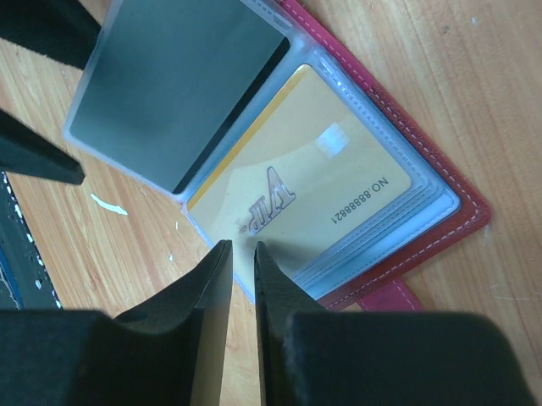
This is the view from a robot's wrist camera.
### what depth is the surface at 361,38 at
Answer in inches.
4.9 in

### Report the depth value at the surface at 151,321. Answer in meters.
0.068 m

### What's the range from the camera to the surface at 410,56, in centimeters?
11.9 cm

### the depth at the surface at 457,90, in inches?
4.5 in

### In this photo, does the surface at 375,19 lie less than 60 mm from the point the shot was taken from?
no

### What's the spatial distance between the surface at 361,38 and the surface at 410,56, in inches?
0.7 in

